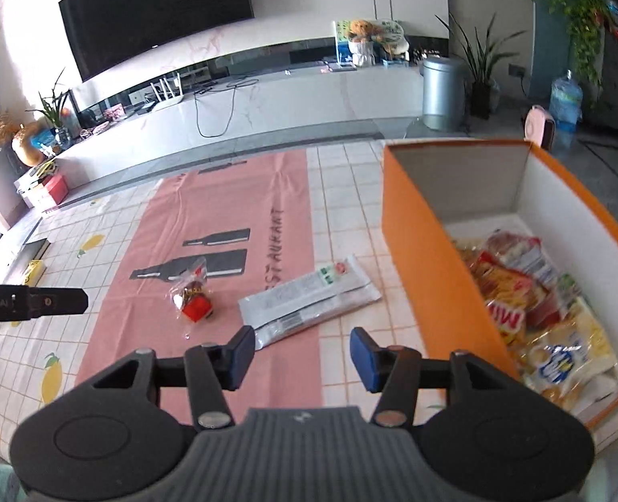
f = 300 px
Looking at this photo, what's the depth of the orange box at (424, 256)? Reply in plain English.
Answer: I'd say 9.2 inches.
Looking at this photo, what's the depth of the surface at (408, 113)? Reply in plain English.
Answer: I'd say 62.9 inches.
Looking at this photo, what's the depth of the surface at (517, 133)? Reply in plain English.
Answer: I'd say 56.5 inches.
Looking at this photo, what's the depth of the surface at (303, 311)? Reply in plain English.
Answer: I'd say 11.3 inches.
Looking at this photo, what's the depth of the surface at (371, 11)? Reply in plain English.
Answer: I'd say 52.7 inches.
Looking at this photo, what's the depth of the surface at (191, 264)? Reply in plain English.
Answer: I'd say 14.6 inches.
